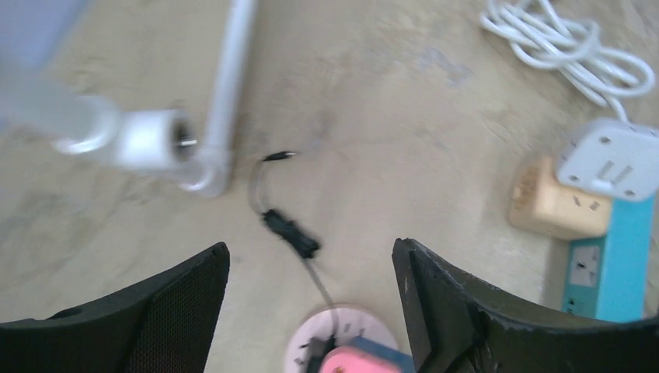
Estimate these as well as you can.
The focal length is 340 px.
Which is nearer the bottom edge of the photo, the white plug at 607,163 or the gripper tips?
The gripper tips
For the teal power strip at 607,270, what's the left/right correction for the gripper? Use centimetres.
22.4 cm right
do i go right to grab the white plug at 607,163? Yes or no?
Yes
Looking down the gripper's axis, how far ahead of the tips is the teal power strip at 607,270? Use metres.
About 0.045 m
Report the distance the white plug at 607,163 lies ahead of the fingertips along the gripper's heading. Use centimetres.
About 9.2 cm
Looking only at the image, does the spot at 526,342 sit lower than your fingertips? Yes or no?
Yes
